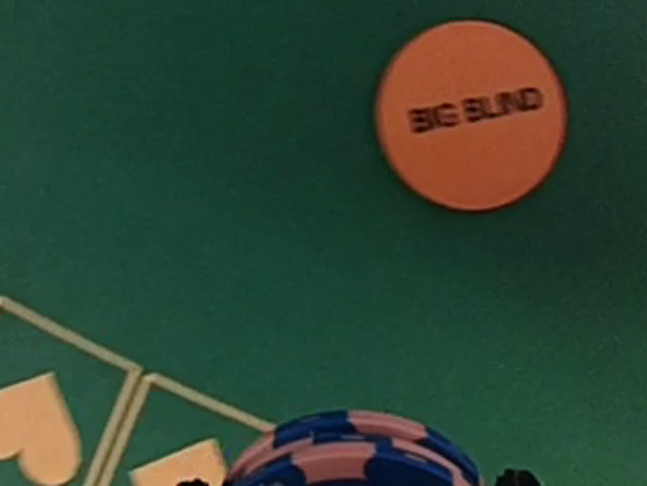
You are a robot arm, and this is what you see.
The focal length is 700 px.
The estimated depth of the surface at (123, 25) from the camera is 7 in.
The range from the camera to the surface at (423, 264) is 7 in.
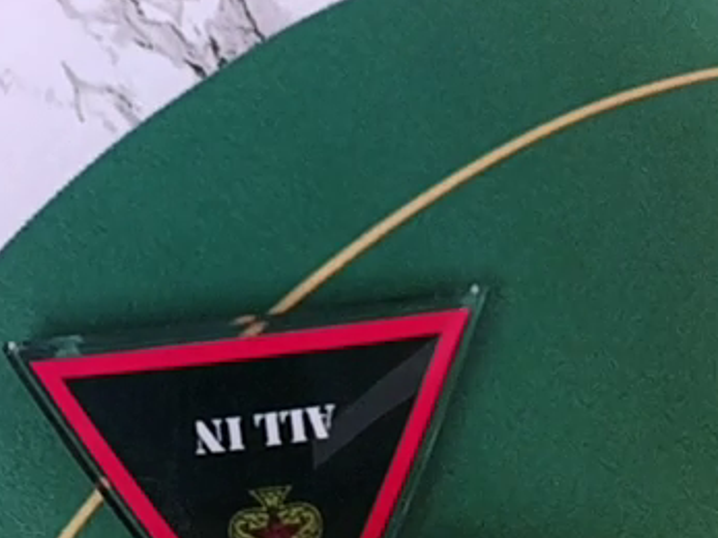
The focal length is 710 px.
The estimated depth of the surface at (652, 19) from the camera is 5 in.
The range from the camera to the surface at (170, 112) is 4 in.
